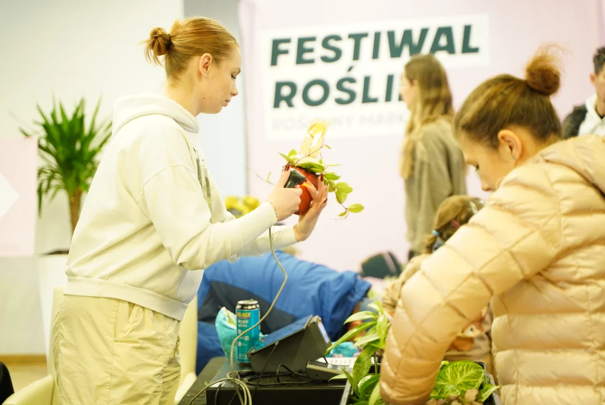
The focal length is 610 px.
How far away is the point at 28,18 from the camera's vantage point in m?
4.77

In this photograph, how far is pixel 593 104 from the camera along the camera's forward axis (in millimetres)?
3340

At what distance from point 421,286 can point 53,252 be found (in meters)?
3.77

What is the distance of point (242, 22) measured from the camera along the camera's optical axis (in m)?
4.36

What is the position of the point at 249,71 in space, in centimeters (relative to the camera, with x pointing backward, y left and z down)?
(-434, 38, -94)

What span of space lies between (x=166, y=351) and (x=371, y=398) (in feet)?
1.94

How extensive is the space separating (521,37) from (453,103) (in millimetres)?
649

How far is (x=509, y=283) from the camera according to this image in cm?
105

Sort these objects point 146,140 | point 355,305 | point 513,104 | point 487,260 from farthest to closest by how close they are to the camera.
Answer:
point 355,305
point 146,140
point 513,104
point 487,260

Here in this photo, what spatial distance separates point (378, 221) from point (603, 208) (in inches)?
123

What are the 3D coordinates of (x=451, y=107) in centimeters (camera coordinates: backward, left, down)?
(-379, -93, -59)

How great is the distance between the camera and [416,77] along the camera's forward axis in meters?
3.94

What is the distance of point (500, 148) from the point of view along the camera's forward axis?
4.11 feet

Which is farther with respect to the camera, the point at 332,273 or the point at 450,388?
the point at 332,273

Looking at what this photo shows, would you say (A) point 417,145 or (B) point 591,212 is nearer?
(B) point 591,212

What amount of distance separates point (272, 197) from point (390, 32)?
2906 millimetres

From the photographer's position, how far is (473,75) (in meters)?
4.13

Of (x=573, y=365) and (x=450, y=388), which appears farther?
(x=450, y=388)

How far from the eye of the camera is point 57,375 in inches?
62.6

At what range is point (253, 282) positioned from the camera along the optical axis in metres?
3.29

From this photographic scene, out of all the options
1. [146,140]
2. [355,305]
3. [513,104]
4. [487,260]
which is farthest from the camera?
[355,305]

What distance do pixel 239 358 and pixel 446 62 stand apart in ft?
9.38

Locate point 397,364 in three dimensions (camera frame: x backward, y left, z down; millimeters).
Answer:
(-1096, -171, 291)
